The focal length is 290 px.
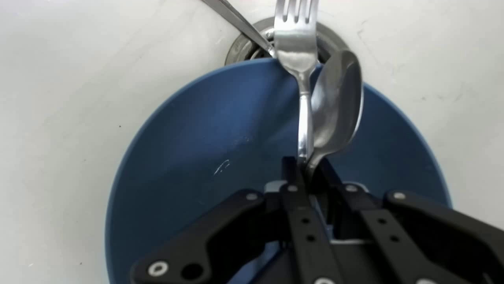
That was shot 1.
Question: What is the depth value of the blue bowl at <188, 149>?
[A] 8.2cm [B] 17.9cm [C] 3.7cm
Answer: B

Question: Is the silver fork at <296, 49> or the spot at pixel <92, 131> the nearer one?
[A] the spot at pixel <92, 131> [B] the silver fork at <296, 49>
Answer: B

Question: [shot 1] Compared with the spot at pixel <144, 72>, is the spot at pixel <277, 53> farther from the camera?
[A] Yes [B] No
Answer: B

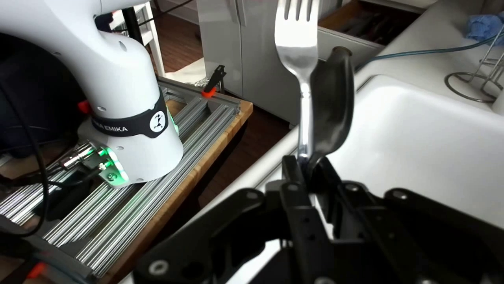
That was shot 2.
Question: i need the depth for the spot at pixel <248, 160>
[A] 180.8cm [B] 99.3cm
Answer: A

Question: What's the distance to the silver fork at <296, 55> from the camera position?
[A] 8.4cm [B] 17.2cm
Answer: B

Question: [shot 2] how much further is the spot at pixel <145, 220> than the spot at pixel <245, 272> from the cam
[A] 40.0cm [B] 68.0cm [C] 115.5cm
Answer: A

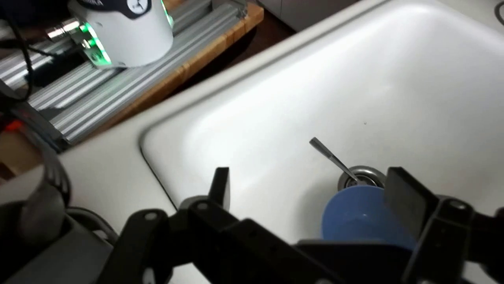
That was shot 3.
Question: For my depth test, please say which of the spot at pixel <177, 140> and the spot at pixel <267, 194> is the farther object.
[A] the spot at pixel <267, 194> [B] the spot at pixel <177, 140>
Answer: A

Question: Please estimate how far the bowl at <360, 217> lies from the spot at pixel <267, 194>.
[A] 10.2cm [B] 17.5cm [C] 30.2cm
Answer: B

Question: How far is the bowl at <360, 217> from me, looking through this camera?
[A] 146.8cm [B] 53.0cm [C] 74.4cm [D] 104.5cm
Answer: B

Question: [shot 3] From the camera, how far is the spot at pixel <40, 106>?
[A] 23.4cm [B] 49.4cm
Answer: B

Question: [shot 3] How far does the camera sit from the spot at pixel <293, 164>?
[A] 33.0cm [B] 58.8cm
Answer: B

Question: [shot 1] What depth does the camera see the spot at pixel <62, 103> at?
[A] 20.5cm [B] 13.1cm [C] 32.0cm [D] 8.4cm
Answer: A

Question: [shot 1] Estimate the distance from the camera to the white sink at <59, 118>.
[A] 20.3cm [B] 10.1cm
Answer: A

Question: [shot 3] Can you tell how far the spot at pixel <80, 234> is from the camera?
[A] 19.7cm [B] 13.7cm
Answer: A

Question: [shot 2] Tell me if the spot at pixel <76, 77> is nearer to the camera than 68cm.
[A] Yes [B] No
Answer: A

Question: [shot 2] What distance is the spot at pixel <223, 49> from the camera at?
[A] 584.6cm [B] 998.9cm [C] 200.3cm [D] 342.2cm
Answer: C

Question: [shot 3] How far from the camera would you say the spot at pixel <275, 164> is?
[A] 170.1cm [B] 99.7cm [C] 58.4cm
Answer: C

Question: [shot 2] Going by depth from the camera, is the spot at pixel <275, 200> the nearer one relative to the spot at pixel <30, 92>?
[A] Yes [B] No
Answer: A

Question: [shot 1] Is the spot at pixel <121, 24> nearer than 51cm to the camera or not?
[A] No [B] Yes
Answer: B

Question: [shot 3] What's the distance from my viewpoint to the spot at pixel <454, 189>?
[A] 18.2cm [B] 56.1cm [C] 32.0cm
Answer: B

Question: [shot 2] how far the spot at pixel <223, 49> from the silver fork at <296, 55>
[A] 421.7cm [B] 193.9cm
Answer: B

